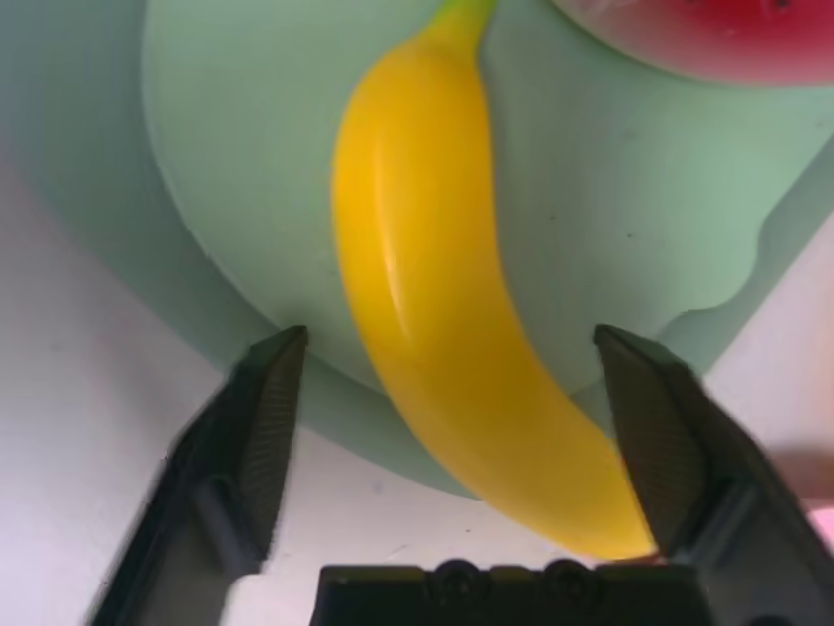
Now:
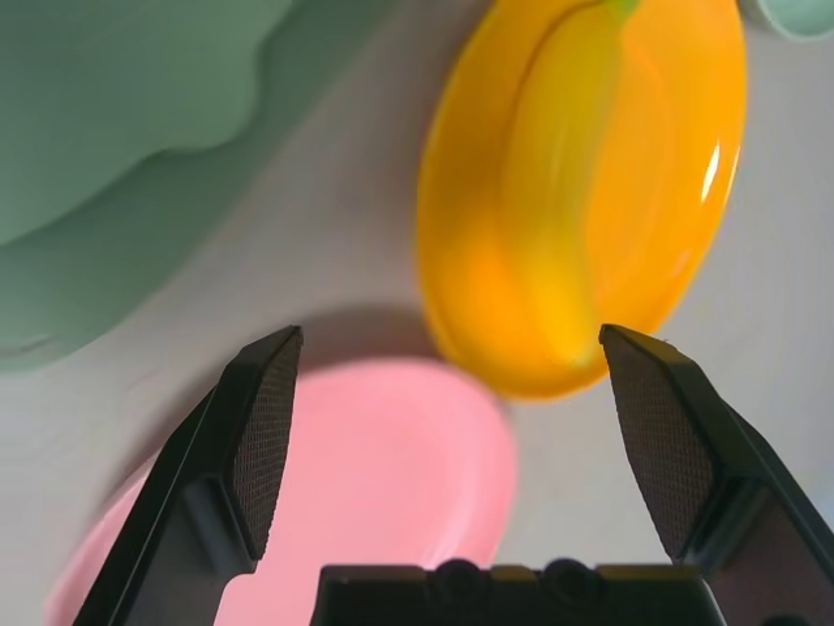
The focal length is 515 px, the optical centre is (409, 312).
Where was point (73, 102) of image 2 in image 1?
[629, 278]
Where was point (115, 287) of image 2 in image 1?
hidden
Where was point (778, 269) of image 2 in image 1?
out of view
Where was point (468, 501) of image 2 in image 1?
out of view
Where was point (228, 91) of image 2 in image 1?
[733, 261]
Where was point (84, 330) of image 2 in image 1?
hidden
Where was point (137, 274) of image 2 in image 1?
hidden
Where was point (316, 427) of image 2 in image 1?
hidden
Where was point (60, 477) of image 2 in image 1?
hidden
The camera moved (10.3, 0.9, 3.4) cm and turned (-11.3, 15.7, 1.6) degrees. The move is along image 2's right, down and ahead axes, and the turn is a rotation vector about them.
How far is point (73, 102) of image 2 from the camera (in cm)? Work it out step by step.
Match in image 1: (629, 278)
Lens distortion: small
Corrected for the turn = (629, 278) rotated by (11.3, -15.7, -1.6) degrees = (478, 175)
Parallax in x = 478 - 73 = 405 px
Pixels from centre = 478 - 409 = 69 px
Depth = (focal length * move right - pixels from centre * move ahead) / parallax = (515 * 10.3 - 69 * 3.4) / 405 = (5304.5 - 234.6) / 405 = 5069.9 / 405 = 12.5 cm
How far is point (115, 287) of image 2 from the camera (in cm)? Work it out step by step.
Match in image 1: hidden, so can't triangulate
Depth by eye: about 14.3 cm
